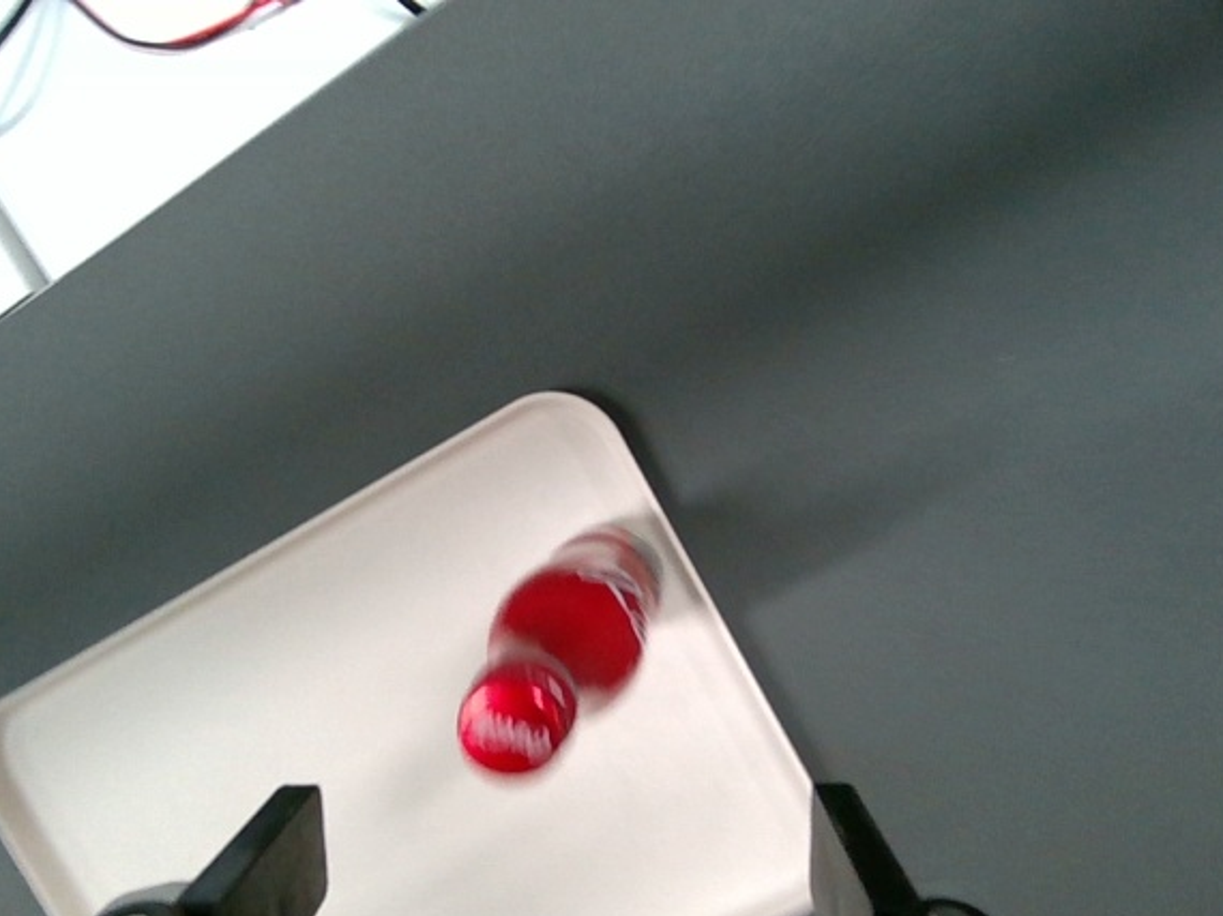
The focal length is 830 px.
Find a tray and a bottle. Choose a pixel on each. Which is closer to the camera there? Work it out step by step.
Tray: pixel (494, 902), depth ≈ 39.1 cm
Bottle: pixel (518, 717), depth ≈ 23.1 cm
Comparison: 23.1 < 39.1
Answer: bottle
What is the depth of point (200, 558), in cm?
38.6
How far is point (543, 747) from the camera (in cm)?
23.4
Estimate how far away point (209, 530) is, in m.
0.384
